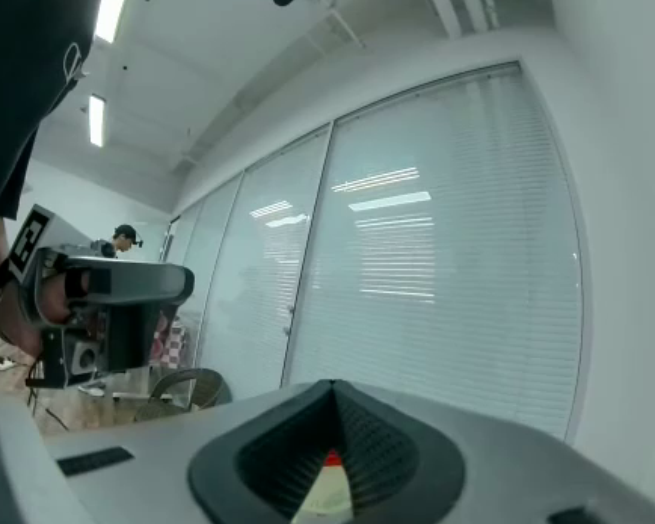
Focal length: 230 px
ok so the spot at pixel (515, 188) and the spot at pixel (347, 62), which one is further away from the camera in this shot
The spot at pixel (347, 62).
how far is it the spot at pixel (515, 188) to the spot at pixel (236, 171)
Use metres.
2.35 m.
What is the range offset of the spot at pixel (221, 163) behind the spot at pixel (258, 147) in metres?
0.72 m.
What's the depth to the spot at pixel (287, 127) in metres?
1.75 m.
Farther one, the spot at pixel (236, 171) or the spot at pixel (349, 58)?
The spot at pixel (236, 171).
